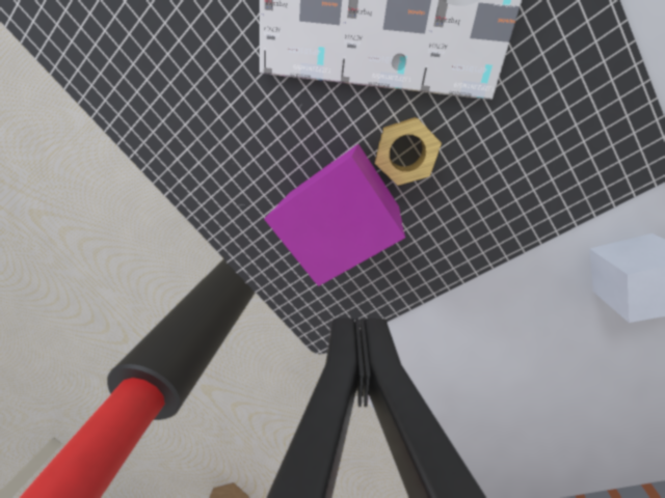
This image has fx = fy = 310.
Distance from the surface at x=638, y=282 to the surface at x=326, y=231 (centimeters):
21.0
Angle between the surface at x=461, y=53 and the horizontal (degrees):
0
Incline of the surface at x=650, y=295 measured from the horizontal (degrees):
0
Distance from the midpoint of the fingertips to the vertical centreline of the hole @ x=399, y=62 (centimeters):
11.1
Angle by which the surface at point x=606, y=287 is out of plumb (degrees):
0
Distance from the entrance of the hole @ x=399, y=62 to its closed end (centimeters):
0.5
